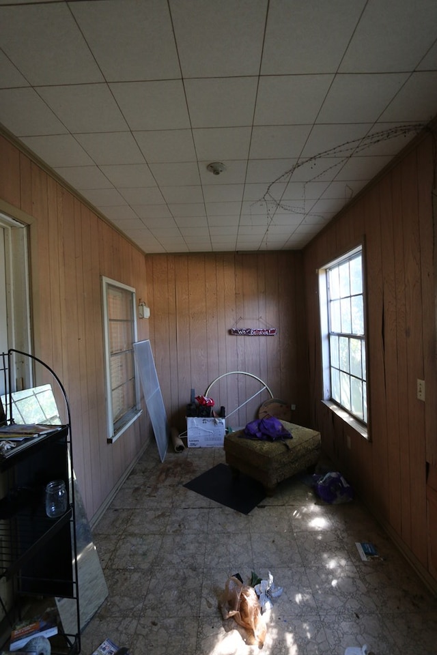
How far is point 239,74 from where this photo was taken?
112cm

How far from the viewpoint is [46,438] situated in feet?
3.82

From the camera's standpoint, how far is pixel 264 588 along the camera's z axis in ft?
5.06

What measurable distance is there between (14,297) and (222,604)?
2060mm

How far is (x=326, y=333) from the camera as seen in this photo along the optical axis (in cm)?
323

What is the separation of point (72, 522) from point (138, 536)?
0.76 metres

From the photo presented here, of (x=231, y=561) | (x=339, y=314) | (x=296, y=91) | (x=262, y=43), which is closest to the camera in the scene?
(x=262, y=43)

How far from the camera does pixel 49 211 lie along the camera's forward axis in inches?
69.1

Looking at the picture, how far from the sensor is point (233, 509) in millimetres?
2293

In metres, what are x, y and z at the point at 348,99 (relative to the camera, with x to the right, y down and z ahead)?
(0.61, -1.07, 1.26)

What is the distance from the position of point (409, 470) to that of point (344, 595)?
81cm

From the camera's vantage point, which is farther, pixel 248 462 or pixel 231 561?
pixel 248 462

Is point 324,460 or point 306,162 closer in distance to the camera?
point 306,162

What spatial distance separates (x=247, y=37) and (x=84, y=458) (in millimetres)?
2554

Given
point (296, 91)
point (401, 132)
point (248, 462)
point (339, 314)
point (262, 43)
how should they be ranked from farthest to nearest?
point (339, 314) > point (248, 462) > point (401, 132) > point (296, 91) > point (262, 43)

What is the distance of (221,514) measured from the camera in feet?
7.32

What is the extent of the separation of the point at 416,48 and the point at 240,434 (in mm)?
2774

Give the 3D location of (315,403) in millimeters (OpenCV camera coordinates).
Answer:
(1273, 1003, 3564)

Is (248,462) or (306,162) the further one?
(248,462)

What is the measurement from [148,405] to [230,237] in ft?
7.26

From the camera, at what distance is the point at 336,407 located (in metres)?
2.99

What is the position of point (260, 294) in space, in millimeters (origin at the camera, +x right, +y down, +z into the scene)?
(607, -479, 3914)

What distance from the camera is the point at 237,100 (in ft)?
4.12
